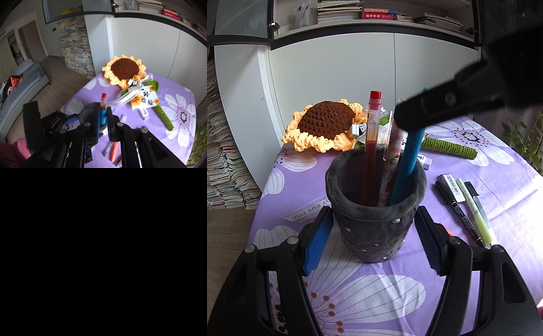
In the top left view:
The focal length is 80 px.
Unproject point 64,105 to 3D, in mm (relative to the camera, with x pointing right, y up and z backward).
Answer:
(-163, -73, -310)

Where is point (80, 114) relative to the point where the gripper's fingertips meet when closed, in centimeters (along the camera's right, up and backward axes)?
(-5.2, -2.2, -4.1)

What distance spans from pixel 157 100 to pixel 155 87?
0.088 m

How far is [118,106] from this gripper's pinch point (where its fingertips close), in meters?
0.166

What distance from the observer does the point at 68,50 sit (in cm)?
118.3

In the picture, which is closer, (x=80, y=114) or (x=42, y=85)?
(x=80, y=114)

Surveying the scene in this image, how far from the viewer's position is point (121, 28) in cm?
48.8

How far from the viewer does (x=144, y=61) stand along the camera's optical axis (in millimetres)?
575

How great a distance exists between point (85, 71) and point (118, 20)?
3.105 ft

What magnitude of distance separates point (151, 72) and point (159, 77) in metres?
0.060

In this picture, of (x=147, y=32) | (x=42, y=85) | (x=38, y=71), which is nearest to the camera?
(x=147, y=32)

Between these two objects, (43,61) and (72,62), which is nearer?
(72,62)

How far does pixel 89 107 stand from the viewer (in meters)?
0.181

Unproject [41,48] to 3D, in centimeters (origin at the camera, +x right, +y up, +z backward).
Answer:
(-273.0, 177.3, -242.4)

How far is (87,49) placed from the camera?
90.5 cm

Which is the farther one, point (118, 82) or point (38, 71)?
point (38, 71)

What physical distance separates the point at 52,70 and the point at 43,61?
1418 millimetres

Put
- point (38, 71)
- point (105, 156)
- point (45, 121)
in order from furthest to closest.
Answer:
1. point (38, 71)
2. point (105, 156)
3. point (45, 121)

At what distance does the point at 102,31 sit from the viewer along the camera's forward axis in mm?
537

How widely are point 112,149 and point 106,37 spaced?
0.712 metres

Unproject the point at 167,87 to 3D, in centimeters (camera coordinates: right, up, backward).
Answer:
(33.0, 0.7, -30.8)

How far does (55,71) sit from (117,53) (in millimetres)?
1572

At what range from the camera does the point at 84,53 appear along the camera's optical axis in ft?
3.282

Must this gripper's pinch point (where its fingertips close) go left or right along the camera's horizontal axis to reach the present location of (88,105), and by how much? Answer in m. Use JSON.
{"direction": "left", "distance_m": 0.036}

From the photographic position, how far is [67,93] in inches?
43.20

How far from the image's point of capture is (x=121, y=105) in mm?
283

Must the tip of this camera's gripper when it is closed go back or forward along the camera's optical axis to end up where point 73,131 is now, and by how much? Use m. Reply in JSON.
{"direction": "back", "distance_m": 0.058}
